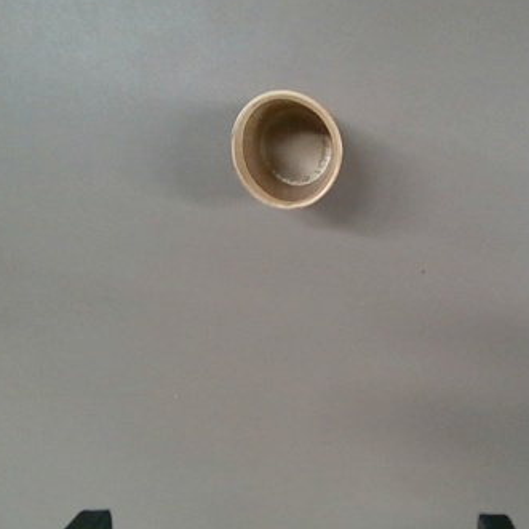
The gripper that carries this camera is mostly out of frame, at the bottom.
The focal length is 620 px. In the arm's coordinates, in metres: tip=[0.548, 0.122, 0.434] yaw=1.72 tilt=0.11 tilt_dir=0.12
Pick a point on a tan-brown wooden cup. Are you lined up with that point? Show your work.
Tan-brown wooden cup: pixel (286, 141)
Where the gripper would land: (328, 264)
Offset right in the image ≈ -0.036 m
Offset up in the image ≈ 0.114 m
Image right, in the arm's axes = (cos(yaw), sin(yaw)) = (cos(1.72), sin(1.72)) = (-0.149, 0.989)
Image up, in the arm's axes = (-sin(yaw), cos(yaw)) = (-0.989, -0.149)
Move = offset right × image right + offset up × image up = -0.036 × (-0.149, 0.989) + 0.114 × (-0.989, -0.149) = (-0.107, -0.053) m
Target = tip + move = (0.548, 0.122) + (-0.107, -0.053) = (0.441, 0.069) m
Length of the move = √((-0.107)² + (-0.053)²) = 0.119 m
Lined up (within 0.02 m)? 0.119 ≥ 0.02, so no
